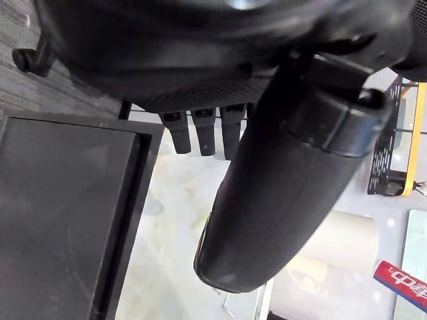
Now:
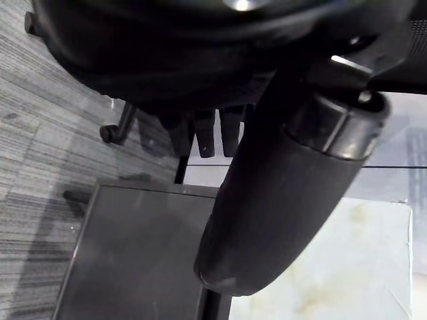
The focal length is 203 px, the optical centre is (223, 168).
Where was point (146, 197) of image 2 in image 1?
[58, 128]
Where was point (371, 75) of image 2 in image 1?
on the gripper
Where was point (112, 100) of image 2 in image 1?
[28, 16]
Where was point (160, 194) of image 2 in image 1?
[74, 125]
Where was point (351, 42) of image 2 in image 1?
on the gripper
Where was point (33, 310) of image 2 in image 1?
out of view
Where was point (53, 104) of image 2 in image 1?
out of view
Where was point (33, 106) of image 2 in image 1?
out of view
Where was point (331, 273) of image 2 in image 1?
hidden
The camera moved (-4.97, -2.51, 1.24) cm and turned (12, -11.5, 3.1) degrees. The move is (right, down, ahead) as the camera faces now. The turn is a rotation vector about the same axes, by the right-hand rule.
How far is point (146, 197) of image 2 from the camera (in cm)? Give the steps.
In image 1: (58, 128)
Lens distortion: small
Without the rotation = (58, 128) rotated by (-12, 11.5, -3.1) degrees = (118, 180)
Parallax in x = 118 - 146 = -28 px
Pixels from centre = 118 - 223 = -105 px
Depth = (focal length · move right - pixels from centre · move ahead) / parallax = (203 · (-4.97) - (-105) · 1.24) / (-28) = (-1008.91 - (-130.2)) / (-28) = -878.71 / (-28) = 31.4 cm
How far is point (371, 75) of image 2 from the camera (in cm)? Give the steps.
In image 1: it moves with the camera, so can't triangulate
Estimated depth ≈ 4.6 cm
